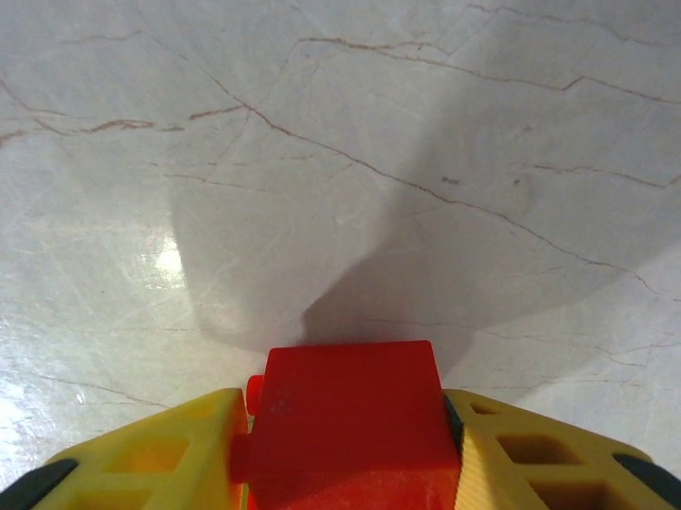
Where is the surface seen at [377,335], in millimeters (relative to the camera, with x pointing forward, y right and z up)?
(106, 11, -20)

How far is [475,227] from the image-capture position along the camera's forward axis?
0.092 metres

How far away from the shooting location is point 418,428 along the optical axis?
0.271ft

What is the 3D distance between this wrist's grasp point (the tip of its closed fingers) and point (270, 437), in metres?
0.018

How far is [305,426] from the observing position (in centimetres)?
8.4

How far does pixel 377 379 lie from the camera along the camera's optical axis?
3.71 inches

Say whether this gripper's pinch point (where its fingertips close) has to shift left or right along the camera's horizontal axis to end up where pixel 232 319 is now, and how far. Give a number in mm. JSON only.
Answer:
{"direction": "left", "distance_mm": 26}

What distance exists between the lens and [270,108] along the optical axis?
0.075 m

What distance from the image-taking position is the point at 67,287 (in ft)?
0.300

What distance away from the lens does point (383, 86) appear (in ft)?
0.246

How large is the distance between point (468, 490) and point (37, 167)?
9.9 centimetres

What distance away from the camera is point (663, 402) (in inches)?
5.12

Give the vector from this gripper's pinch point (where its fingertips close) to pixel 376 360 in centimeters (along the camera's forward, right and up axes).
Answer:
(0.7, 0.8, 1.0)

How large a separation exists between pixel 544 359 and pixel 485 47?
0.277ft

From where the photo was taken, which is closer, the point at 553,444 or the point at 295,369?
the point at 553,444

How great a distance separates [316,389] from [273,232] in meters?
0.036

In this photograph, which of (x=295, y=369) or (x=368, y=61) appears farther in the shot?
(x=295, y=369)

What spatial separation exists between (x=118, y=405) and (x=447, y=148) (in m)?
0.106

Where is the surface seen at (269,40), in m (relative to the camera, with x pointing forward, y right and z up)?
(0.070, -0.011, 0.036)

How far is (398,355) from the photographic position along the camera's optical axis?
101 millimetres

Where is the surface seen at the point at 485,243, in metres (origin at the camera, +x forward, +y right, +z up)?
(0.094, 0.034, 0.003)

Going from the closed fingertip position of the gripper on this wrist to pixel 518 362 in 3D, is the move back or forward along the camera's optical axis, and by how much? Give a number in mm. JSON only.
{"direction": "forward", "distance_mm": 23}

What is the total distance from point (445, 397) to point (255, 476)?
0.040 metres

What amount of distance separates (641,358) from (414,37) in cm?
11.1
